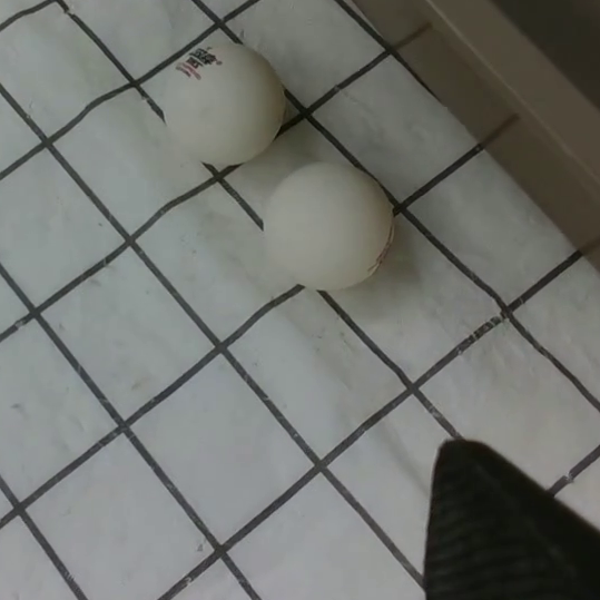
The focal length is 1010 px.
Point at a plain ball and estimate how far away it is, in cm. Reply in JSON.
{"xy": [330, 208], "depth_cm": 30.2}
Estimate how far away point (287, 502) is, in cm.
30.2
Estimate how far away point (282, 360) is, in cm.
31.9
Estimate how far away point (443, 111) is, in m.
0.350
